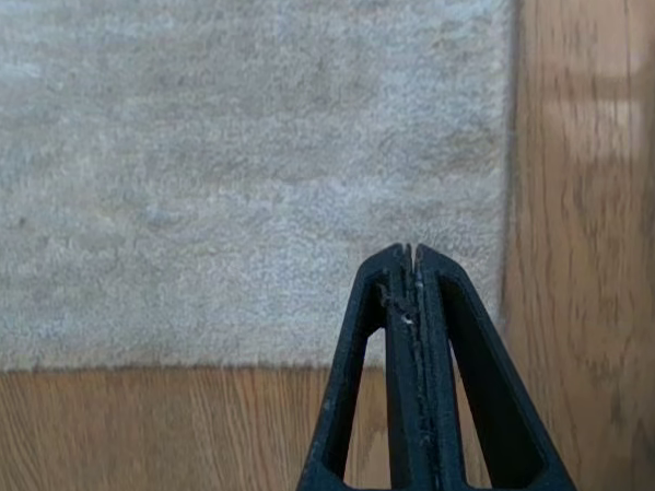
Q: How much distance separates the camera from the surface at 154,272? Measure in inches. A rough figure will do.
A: About 20 inches.
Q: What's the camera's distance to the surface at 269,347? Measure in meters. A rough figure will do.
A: About 0.51 meters.
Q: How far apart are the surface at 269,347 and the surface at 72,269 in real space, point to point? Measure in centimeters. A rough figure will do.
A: About 16 centimeters.
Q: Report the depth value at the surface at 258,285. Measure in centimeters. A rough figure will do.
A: About 51 centimeters.
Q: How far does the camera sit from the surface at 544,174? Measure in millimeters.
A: About 493 millimeters.
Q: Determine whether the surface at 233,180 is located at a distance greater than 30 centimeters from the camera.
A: Yes.
